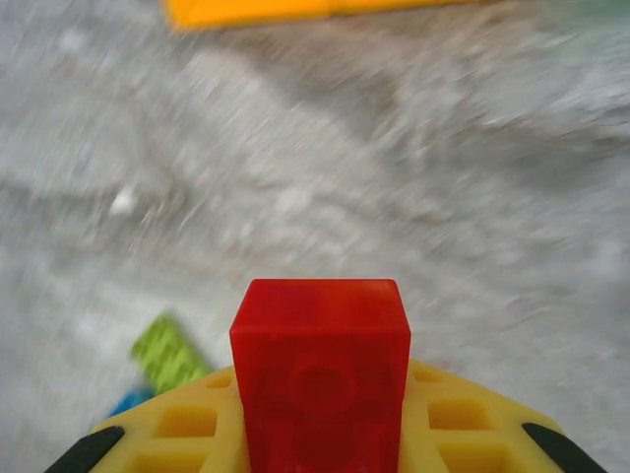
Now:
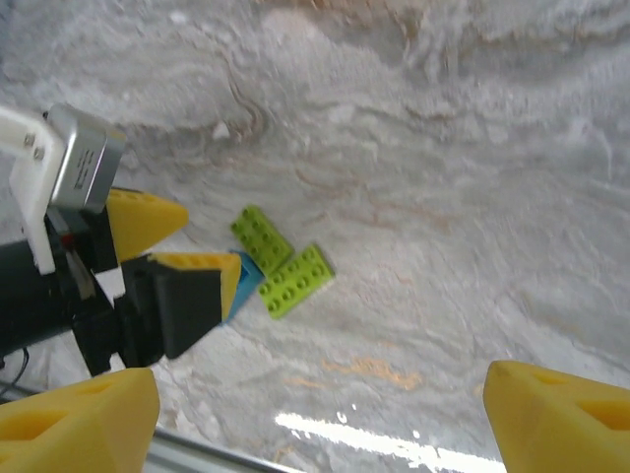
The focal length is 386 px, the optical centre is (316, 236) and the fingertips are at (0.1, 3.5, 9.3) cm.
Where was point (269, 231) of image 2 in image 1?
[188, 358]
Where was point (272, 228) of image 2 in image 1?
[192, 354]
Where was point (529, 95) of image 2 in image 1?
[542, 203]
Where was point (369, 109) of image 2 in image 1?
[330, 198]
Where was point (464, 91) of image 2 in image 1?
[456, 188]
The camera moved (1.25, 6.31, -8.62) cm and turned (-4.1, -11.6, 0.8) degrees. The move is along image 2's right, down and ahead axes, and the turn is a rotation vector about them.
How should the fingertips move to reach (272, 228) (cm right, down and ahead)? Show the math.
Same point in image 1: (192, 354)
Lens distortion: small
Without the rotation = (192, 354) rotated by (4.1, 11.6, -0.8) degrees = (277, 321)
Disparity in y = 321 - 228 = 93 px
Pixels from centre = 321 - 236 = 85 px
Depth = (focal length * move down - pixels from centre * move ahead) / disparity = (386 * 6.31 - 85 * (-8.62)) / 93 = (2435.66 - (-732.7)) / 93 = 3168.36 / 93 = 34.1 cm
Right of the camera = (x - centre x) * depth / focal length = (272 - 316) * 34.1 / 386 = -3.9 cm
Down from the camera = (y - centre y) * depth / focal length = (228 - 236) * 34.1 / 386 = -0.7 cm
Offset = (right, down, depth) - fingertips = (-3.9, -0.7, 34.1) - (0.1, 3.5, 9.3) = (-4.0, -4.2, 24.8) cm
Between the fingers? no
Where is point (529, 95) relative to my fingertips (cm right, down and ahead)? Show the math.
Same point in image 1: (542, 203)
Lens distortion: small
Without the rotation = (542, 203) rotated by (4.1, 11.6, -0.8) degrees = (665, 163)
Disparity in x = 665 - 529 = 136 px
Pixels from centre = 665 - 316 = 349 px
Depth = (focal length * move right - pixels from centre * move ahead) / disparity = (386 * 1.25 - 349 * (-8.62)) / 136 = (482.5 - (-3008.38)) / 136 = 3490.88 / 136 = 25.7 cm
Right of the camera ≈ 14.3 cm
Down from the camera ≈ -9.6 cm
Offset = (right, down, depth) - fingertips = (14.3, -9.6, 25.7) - (0.1, 3.5, 9.3) = (14.2, -13.1, 16.4) cm
Between the fingers? no
